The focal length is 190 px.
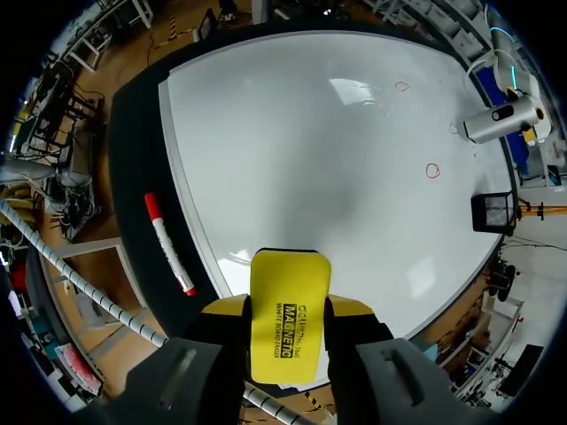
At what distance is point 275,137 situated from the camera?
0.211 metres

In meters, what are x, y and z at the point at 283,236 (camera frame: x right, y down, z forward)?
(-0.006, 0.023, 0.212)

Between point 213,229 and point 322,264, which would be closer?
point 322,264

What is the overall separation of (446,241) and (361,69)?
1.063ft

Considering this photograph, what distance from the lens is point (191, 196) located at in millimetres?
204

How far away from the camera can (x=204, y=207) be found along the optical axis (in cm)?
20.5

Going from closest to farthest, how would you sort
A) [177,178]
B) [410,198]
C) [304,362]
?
[304,362] → [177,178] → [410,198]

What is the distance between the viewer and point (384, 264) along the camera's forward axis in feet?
0.729

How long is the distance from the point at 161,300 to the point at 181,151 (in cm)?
21.0

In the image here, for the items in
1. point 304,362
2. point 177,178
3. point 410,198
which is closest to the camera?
point 304,362

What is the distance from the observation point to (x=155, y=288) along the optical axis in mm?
203

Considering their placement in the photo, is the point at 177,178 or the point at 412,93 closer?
the point at 177,178

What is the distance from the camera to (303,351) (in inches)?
3.71

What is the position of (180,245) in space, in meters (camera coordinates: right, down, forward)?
(-0.136, 0.037, 0.206)

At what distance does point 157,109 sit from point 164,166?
0.105 m

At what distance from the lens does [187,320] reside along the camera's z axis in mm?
207

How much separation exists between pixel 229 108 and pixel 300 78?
110 mm

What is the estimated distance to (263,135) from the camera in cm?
20.9

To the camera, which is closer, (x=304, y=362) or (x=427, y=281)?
(x=304, y=362)

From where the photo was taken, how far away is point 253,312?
0.097 m

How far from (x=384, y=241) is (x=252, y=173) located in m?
0.189

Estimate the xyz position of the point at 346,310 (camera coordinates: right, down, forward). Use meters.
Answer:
(0.031, 0.049, 0.086)

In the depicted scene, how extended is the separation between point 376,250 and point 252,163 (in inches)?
7.44
